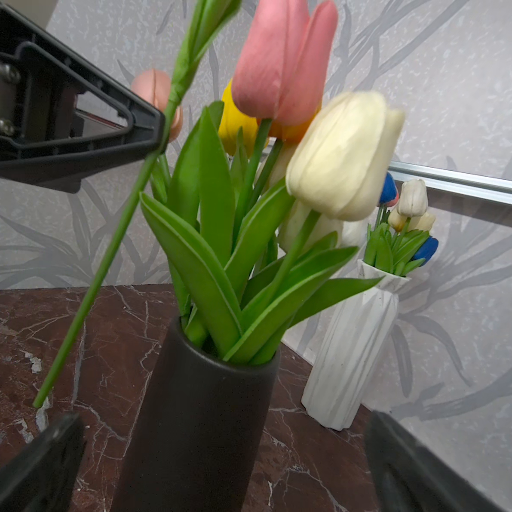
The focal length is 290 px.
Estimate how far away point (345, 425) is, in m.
0.451
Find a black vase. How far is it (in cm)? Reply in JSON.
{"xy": [203, 410], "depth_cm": 15.8}
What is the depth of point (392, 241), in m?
0.399
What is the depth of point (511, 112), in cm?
43.0
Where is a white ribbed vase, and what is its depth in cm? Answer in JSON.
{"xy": [364, 317], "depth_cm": 40.7}
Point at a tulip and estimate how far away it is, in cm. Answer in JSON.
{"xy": [335, 173], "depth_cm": 9.7}
